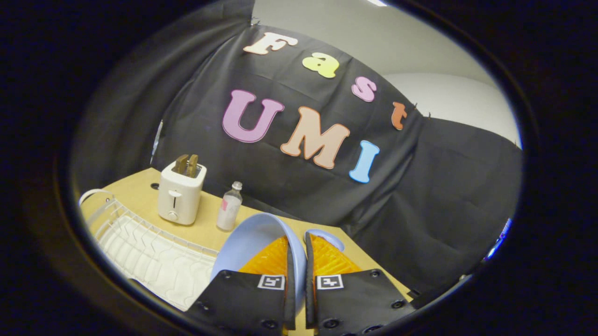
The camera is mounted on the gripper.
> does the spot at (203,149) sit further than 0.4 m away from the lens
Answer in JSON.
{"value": true}
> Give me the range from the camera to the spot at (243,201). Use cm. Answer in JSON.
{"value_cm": 82.7}
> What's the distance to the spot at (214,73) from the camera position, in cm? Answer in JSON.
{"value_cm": 59.9}
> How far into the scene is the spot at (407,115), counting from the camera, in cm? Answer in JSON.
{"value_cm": 105.8}
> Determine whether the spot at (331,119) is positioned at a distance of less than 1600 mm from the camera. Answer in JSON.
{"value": true}
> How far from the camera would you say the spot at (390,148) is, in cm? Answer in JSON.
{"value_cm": 102.7}
